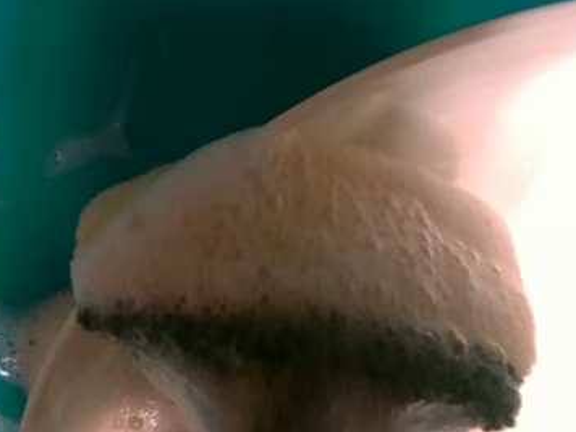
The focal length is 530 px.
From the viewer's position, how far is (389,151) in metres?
0.074

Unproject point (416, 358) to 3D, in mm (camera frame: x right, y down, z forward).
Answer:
(16, 18, 65)

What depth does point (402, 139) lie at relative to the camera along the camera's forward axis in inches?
2.90

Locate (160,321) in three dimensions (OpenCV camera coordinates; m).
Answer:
(-0.016, 0.013, 0.066)

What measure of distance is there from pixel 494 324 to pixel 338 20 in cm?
4.5

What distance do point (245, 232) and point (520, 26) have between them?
4.6cm

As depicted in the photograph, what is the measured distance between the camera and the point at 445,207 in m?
0.069

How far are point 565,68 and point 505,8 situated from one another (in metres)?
0.012

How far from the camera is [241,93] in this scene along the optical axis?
0.075 metres

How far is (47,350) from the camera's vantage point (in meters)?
0.092

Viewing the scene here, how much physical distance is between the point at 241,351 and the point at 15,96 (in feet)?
0.165

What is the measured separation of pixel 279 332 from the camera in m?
0.065

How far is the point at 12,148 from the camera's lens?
3.13 inches

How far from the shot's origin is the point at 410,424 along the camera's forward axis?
0.219ft

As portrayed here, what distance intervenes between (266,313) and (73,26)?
0.048 m

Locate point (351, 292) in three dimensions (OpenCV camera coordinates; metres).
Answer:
(0.008, 0.009, 0.064)

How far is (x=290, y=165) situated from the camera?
0.067m

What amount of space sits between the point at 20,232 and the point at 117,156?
2.2 cm
